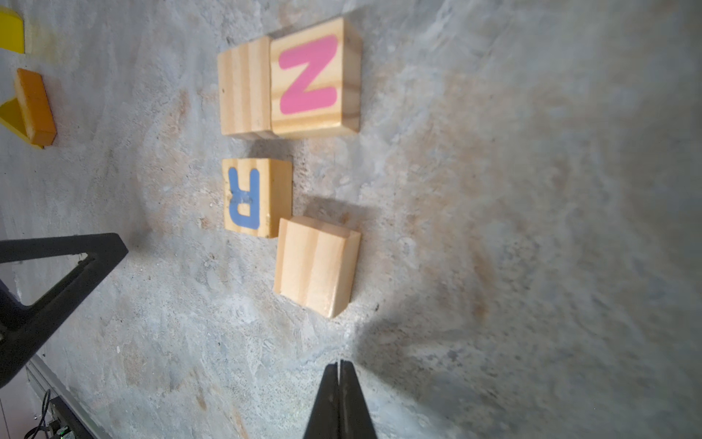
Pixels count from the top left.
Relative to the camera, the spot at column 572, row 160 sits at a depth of 0.064 m.
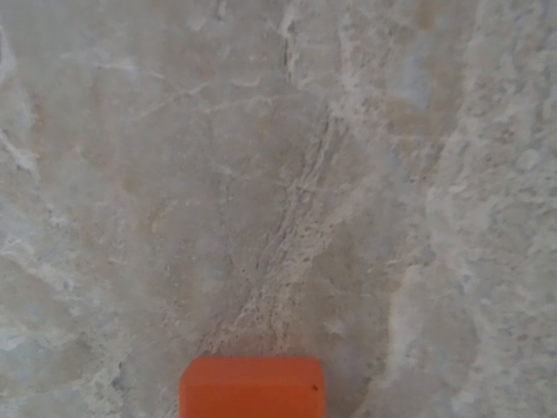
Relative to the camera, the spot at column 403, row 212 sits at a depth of 0.095 m.
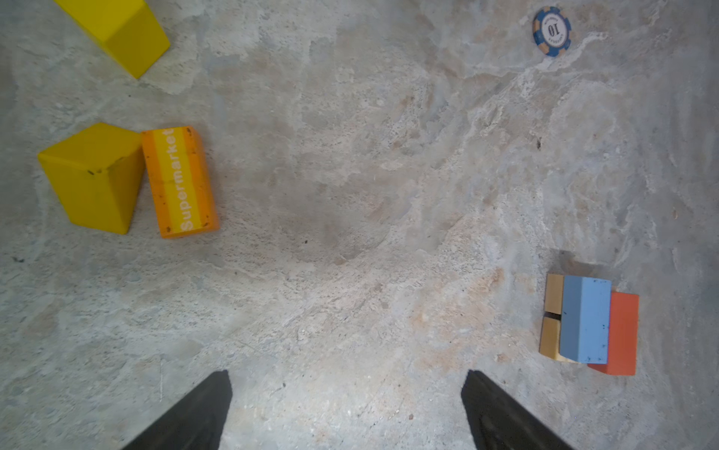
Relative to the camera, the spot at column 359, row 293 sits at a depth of 0.183 m.
